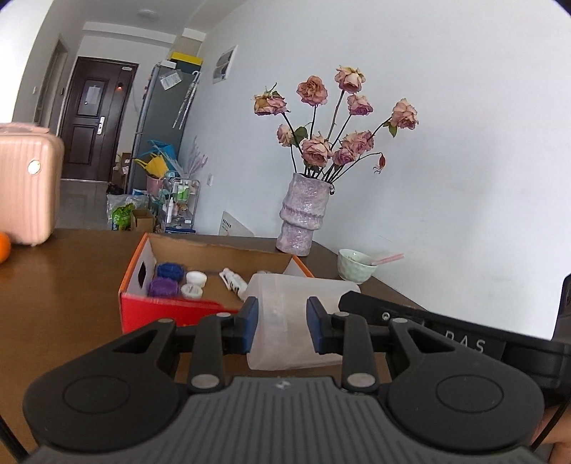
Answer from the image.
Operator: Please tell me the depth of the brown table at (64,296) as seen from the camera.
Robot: Roughly 31.9 centimeters.
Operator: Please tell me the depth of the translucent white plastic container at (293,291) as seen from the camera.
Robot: Roughly 16.6 centimeters.
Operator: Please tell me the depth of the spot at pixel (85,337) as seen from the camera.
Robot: Roughly 27.1 centimeters.
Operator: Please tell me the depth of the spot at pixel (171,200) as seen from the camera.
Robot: Roughly 207.2 centimeters.
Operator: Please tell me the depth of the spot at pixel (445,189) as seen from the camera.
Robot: Roughly 65.1 centimeters.
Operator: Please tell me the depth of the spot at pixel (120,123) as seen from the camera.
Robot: Roughly 360.6 centimeters.
